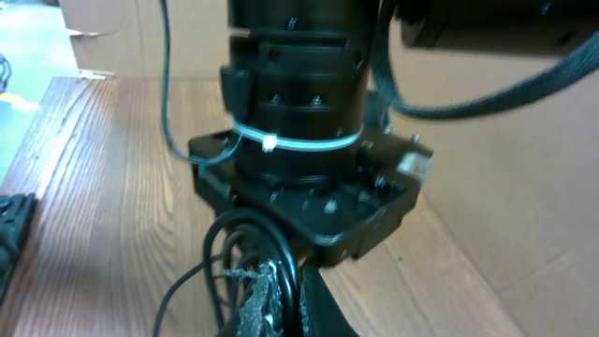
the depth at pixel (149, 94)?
About 78.0cm
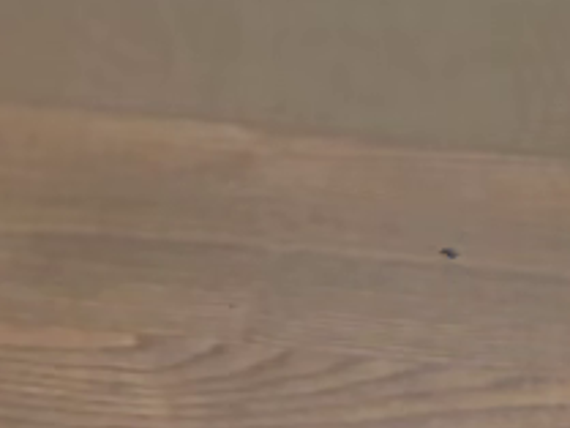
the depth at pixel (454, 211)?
About 53.6cm
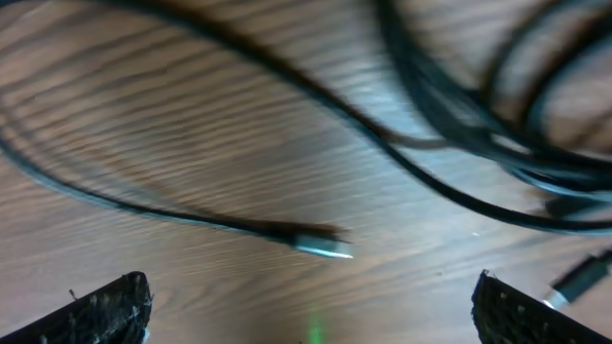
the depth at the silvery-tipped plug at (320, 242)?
About 17.8cm
